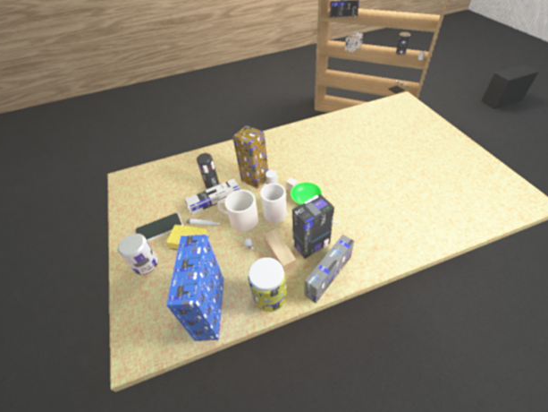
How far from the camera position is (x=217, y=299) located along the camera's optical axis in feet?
2.567

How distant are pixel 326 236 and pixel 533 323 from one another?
3.783 feet

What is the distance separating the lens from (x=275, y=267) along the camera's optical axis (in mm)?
740

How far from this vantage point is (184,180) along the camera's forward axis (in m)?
1.157

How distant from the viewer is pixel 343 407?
119.0 centimetres

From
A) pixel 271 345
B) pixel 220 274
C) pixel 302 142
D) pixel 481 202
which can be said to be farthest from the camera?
pixel 271 345

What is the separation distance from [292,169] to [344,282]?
47.9cm

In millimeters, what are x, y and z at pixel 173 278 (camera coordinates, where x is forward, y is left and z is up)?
(645, 208, -150)

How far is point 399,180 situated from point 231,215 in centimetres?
59.6

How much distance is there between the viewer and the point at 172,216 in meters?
1.034

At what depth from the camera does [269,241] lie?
0.897 metres

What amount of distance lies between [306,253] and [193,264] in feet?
1.127

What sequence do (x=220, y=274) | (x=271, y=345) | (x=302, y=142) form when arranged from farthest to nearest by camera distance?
(x=271, y=345) → (x=302, y=142) → (x=220, y=274)

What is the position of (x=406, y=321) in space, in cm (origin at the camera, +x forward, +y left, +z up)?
(138.3, -59.0, -51.7)

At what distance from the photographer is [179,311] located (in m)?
0.630

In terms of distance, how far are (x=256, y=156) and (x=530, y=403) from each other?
53.80 inches

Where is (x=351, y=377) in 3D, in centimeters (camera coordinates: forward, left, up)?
(125.4, -31.4, -69.3)

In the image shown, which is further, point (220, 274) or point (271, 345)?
point (271, 345)

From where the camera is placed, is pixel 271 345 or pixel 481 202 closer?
pixel 481 202

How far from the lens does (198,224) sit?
3.294 ft

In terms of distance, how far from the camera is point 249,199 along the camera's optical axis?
98.9cm

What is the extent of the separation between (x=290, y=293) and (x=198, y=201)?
17.07 inches
